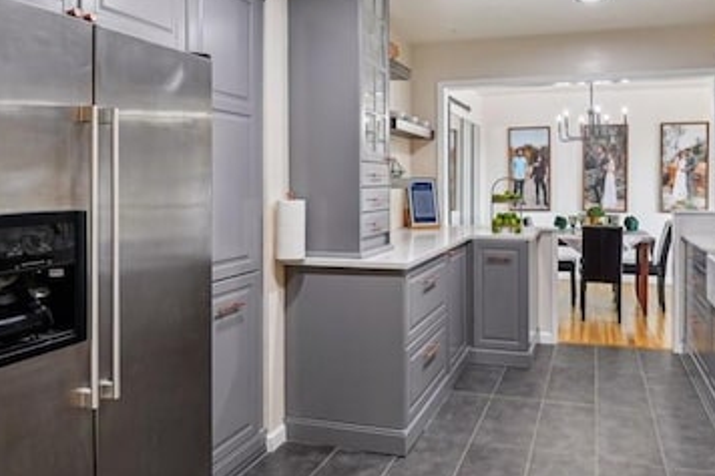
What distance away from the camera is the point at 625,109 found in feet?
19.4

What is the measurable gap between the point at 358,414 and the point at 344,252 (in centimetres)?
80

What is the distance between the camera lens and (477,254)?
13.1ft

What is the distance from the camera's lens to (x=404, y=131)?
397 centimetres

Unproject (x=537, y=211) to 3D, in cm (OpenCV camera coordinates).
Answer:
(244, -36, 711)

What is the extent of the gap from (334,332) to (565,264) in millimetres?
3754

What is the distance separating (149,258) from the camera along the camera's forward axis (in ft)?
6.39

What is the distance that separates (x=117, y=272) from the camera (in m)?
1.82

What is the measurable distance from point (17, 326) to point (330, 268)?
143cm

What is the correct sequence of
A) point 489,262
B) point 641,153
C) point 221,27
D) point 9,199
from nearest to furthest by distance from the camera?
point 9,199
point 221,27
point 489,262
point 641,153

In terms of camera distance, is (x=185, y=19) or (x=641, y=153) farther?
(x=641, y=153)

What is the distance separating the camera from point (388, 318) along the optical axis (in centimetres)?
273

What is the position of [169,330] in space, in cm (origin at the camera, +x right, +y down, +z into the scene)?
(-62, 30, 205)

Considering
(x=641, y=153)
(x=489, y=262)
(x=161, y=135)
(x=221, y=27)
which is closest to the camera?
(x=161, y=135)

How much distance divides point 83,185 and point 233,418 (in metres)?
1.33

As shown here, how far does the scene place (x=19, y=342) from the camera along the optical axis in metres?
1.62

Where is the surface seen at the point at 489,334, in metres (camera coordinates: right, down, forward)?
(0.99, 0.69, 4.01)

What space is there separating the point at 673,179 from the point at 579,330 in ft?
9.53

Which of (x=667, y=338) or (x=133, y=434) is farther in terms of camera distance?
(x=667, y=338)

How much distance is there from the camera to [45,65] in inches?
62.1

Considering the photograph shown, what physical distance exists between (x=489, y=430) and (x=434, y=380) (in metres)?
0.42

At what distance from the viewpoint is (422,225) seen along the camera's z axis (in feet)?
14.9
